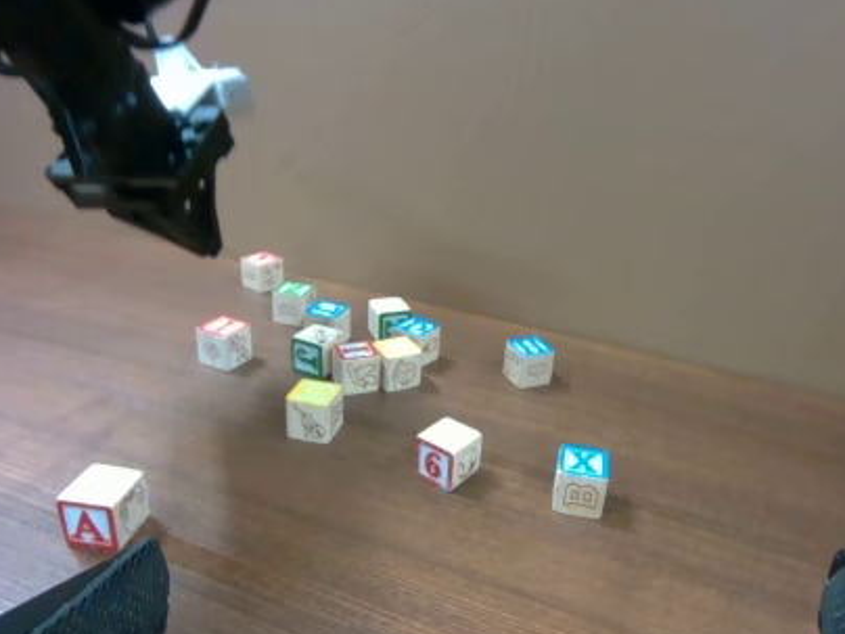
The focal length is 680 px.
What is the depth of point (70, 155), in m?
0.398
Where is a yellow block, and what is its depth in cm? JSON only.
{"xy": [318, 394], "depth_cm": 44.7}
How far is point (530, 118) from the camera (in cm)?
59.1
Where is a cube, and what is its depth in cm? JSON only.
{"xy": [105, 499], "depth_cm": 33.6}
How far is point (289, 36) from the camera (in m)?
0.637
